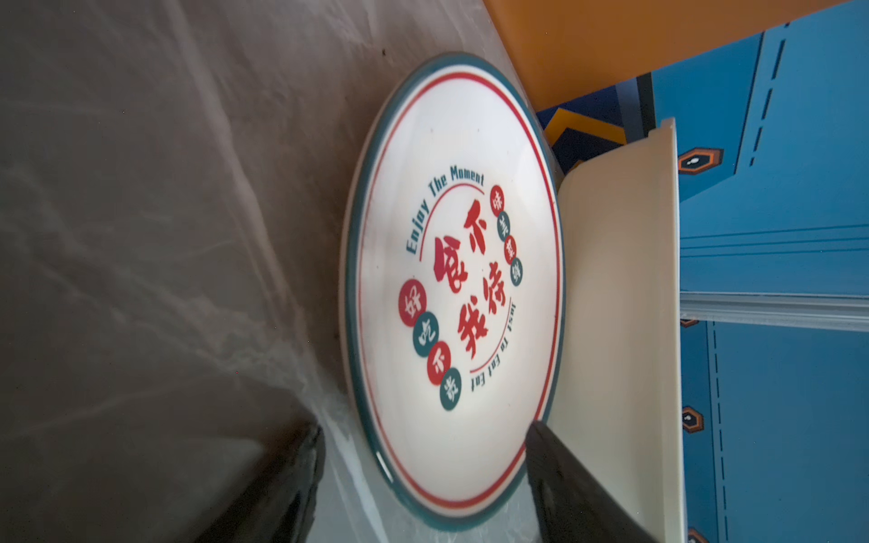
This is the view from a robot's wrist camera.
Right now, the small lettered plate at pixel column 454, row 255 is 0.084 metres from the gripper tips.
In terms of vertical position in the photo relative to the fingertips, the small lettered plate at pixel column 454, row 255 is further up.
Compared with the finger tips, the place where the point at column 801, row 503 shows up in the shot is lower.
